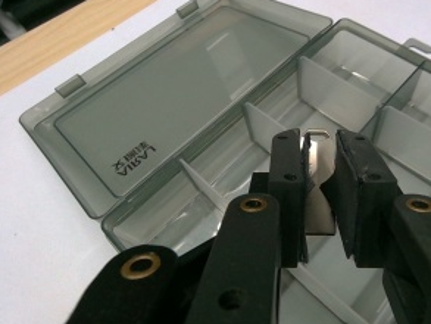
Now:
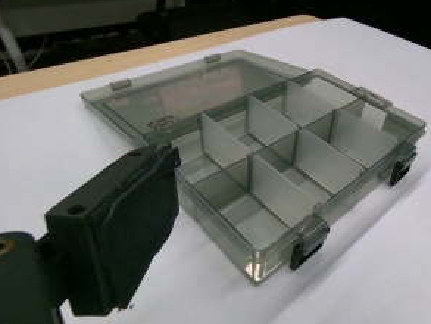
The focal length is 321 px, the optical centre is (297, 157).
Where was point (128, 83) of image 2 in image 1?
[80, 80]
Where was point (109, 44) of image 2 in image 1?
out of view
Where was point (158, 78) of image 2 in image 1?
[118, 63]
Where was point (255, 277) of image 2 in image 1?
out of view
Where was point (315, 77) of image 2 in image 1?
[341, 30]
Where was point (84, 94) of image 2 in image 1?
[23, 118]
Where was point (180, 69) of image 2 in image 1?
[146, 39]
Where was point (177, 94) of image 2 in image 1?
[148, 88]
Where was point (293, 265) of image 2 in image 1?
out of view
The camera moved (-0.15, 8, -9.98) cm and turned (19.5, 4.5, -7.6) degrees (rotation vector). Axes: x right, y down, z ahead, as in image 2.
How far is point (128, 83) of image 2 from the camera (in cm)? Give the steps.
Match in image 1: (80, 80)
Lens distortion: small
Without the rotation = (80, 80) rotated by (-19.5, -4.5, 7.6) degrees = (56, 159)
Parallax in y = 159 - 83 = 76 px
Pixels from centre = 159 - 157 = 2 px
Depth = (focal length × move down - pixels from centre × move ahead) / parallax = (321 × 8 - 2 × (-9.98)) / 76 = (2568 - (-19.96)) / 76 = 2587.96 / 76 = 34.1 cm
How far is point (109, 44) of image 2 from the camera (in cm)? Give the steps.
Match in image 1: out of view, so can't triangulate
Depth by eye ≈ 171.6 cm
